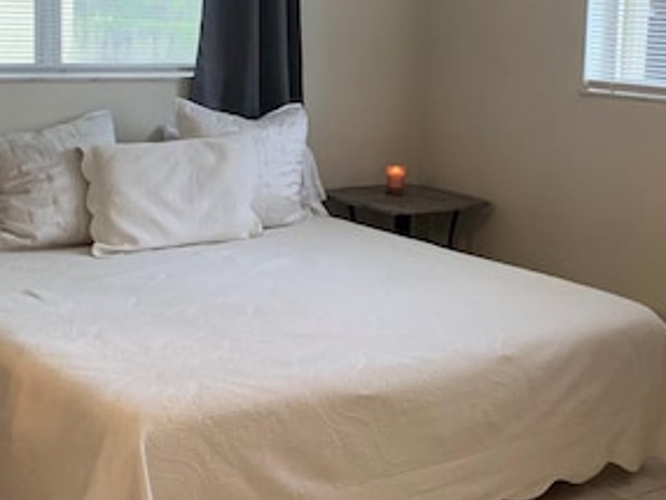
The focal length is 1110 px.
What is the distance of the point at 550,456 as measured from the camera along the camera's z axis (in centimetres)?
302

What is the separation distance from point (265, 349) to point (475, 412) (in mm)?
543

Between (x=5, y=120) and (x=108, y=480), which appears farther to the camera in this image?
(x=5, y=120)

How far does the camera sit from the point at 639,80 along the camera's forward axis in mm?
4106

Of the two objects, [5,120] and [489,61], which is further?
[489,61]

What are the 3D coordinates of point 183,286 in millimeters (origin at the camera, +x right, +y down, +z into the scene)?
(-440, 104, 3285)

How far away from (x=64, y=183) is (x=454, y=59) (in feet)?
6.24

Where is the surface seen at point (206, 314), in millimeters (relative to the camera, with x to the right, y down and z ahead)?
(-339, 169, 3014)

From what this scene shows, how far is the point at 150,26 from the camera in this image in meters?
4.19

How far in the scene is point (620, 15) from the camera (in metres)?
4.14

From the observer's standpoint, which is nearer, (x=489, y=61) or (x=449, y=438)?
(x=449, y=438)

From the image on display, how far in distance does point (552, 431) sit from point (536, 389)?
0.48 ft

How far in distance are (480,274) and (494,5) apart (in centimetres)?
152

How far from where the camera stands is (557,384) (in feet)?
9.77

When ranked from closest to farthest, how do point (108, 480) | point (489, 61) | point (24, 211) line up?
point (108, 480), point (24, 211), point (489, 61)

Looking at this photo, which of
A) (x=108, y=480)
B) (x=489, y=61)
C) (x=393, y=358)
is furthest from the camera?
(x=489, y=61)

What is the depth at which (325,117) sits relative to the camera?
4.72 metres

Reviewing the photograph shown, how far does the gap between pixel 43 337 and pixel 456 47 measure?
2.62 metres

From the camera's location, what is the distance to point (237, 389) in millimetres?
2489

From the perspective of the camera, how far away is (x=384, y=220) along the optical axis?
4866 millimetres

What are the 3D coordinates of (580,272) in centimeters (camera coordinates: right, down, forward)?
(95, 8, 436)

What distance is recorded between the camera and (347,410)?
2587mm

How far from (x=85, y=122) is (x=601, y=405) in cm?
202
